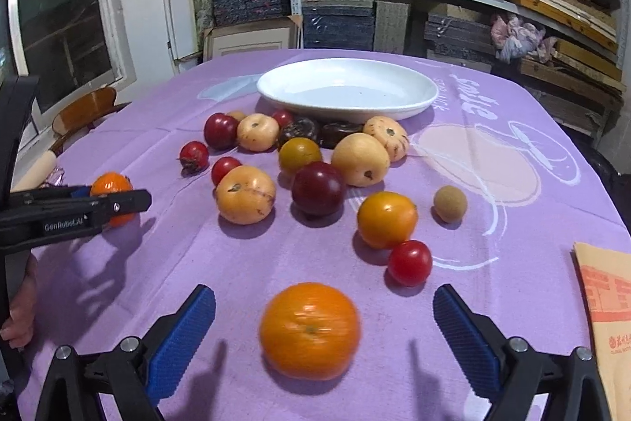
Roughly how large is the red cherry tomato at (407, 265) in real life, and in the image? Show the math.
Real span ~ 2.8 cm
Opposite edges: (398, 282), (422, 242)
Span in the image = sqrt((422 - 398)**2 + (282 - 242)**2) = 47 px
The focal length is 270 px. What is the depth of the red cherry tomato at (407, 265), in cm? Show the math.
Depth = focal length * real span / span in the image = 270 * 2.8 / 47 = 16.1 cm
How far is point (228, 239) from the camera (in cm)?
19.4
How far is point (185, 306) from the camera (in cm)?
8.7
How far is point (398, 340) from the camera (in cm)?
13.7
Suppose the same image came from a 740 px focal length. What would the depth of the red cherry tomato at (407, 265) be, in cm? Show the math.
Depth = focal length * real span / span in the image = 740 * 2.8 / 47 = 44.1 cm
